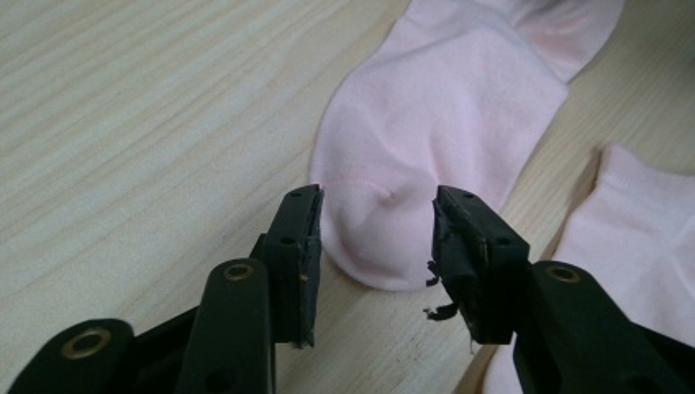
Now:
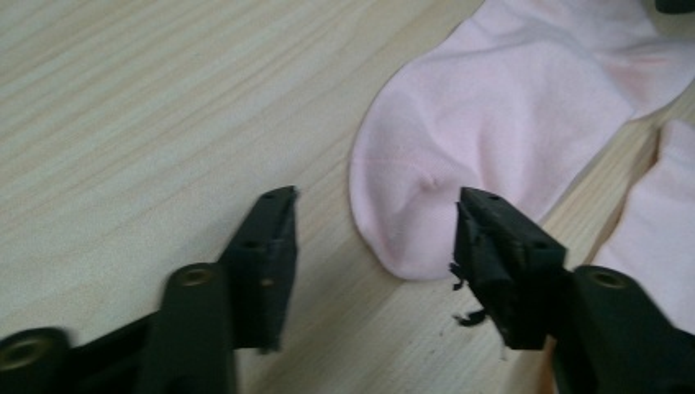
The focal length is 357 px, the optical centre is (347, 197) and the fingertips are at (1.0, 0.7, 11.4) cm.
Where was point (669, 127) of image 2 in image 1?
[609, 151]
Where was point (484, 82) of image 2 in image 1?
[426, 82]
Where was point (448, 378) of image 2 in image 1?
out of view
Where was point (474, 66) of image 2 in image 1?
[414, 66]
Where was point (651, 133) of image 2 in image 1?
[593, 156]
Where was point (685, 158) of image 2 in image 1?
[622, 184]
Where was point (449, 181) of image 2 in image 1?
[406, 191]
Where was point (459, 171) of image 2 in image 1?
[415, 179]
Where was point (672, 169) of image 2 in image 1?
[609, 197]
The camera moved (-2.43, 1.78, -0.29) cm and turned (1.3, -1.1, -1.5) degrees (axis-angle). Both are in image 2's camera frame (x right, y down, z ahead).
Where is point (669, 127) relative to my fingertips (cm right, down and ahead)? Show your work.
In image 1: (609, 151)
Lens distortion: small
With the camera's turn undone = (609, 151) rotated by (-1.3, 1.1, 1.5) degrees = (620, 166)
Shift in x = 620 - 669 = -49 px
Pixels from centre = 620 - 347 = 273 px
Depth = (focal length * move right - pixels from centre * move ahead) / shift = (357 * (-2.43) - 273 * (-0.29)) / (-49) = (-867.51 - (-79.17)) / (-49) = -788.34 / (-49) = 16.1 cm
Right of the camera ≈ 14.7 cm
Down from the camera ≈ -3.2 cm
From the fingertips = (right, down, depth) - fingertips = (14.7, -3.2, 16.1) - (1.0, 0.7, 11.4) = (13.7, -3.9, 4.7) cm
Between the fingers? no
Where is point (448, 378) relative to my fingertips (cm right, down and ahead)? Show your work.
In image 1: out of view, so can't triangulate
Depth by eye ≈ 12.0 cm
Right of the camera = (x - centre x) * depth / focal length = (448 - 347) * 12.0 / 357 = 3.4 cm
Down from the camera = (y - centre y) * depth / focal length = (378 - 197) * 12.0 / 357 = 6.1 cm
From the fingertips = (right, down, depth) - fingertips = (3.4, 6.1, 12.0) - (1.0, 0.7, 11.4) = (2.4, 5.4, 0.6) cm
Between the fingers? no
